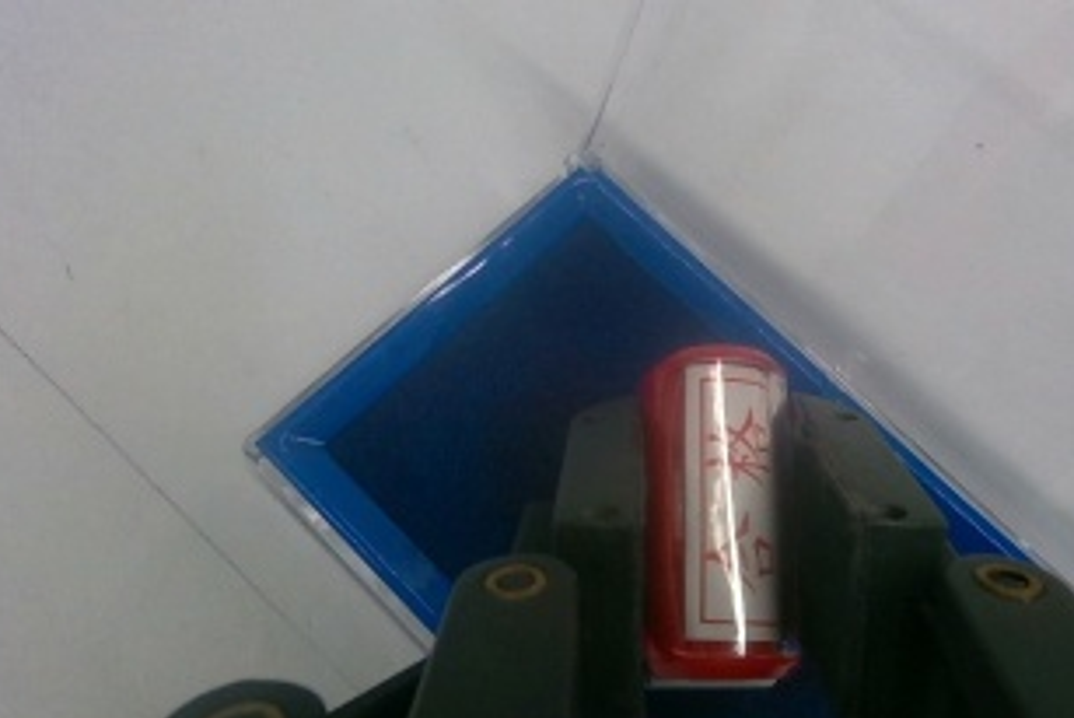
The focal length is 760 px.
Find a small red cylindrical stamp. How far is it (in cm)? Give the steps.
Position in the image: (715, 387)
Edge pixels: (712, 348), (720, 681)
Size in the image = √((720 - 712)² + (681 - 348)²) = 333 px
Physical size ≈ 4.0 cm
Distance from the camera = focal length × physical size / size in the image = 760 × 4.0 / 333 = 9.1 cm
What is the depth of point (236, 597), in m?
0.141
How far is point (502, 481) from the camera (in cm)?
13.5
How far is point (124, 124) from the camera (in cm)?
16.4
